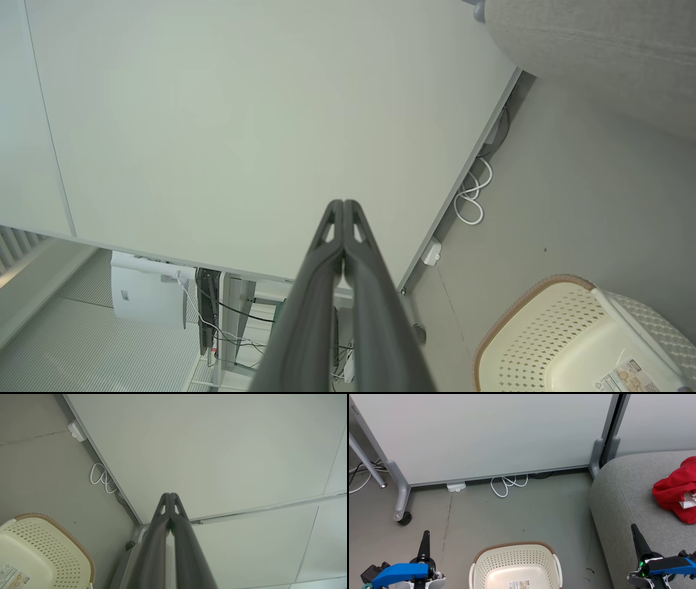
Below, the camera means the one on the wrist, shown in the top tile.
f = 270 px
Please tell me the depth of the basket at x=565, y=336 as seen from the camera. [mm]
431 mm or so.

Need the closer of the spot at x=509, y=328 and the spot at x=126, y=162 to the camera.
The spot at x=509, y=328 is closer to the camera.

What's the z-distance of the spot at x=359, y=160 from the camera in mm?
Roughly 753 mm from the viewpoint.

